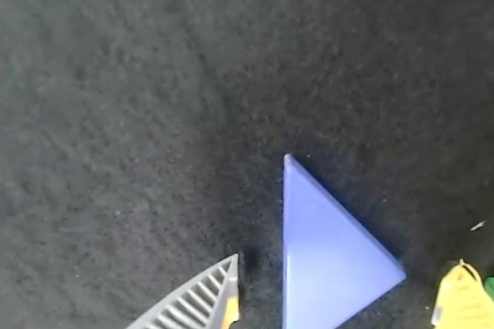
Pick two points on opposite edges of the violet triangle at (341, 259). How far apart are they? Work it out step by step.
Actual span ≈ 3.3 cm
Opposite edges: (283, 258), (396, 260)
Span in pixels = √((396 - 283)² + (260 - 258)²) = 113 px
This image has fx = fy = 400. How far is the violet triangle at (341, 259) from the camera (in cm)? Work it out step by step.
Distance from the camera = focal length × actual span / span in pixels = 400 × 3.3 / 113 = 11.7 cm
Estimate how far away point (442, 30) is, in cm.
9.4
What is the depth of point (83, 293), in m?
0.13
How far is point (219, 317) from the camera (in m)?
0.10
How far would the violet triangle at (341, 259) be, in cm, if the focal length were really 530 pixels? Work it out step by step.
Distance from the camera = focal length × actual span / span in pixels = 530 × 3.3 / 113 = 15.5 cm
